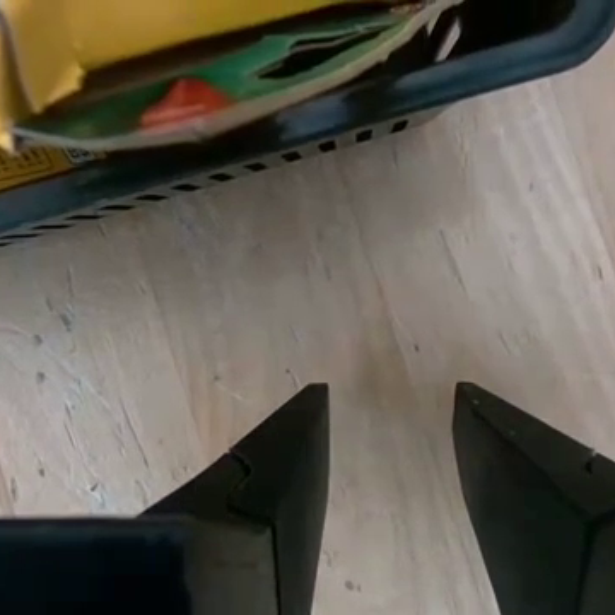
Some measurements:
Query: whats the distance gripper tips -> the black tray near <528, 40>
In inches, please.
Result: 2.7
